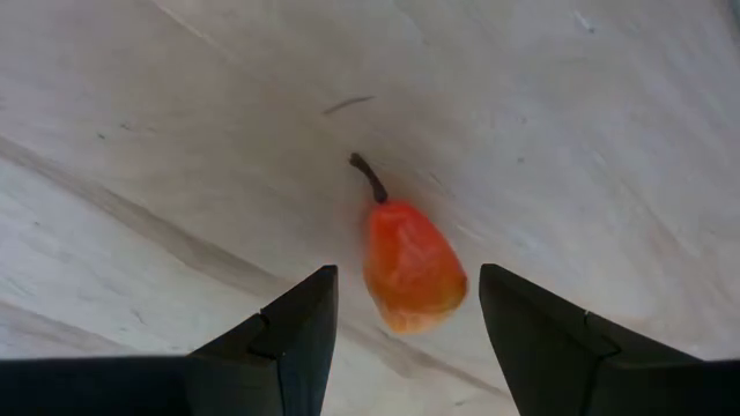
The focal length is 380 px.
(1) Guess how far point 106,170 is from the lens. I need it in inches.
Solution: About 3.8 inches.
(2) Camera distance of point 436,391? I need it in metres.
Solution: Close to 0.163 metres.
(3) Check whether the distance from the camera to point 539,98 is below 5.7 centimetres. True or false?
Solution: False.
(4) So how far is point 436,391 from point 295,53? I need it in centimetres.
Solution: About 14.5 centimetres apart.
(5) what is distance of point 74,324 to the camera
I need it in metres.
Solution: I'd say 0.117 metres.
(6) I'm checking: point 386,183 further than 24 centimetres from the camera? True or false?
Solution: False.
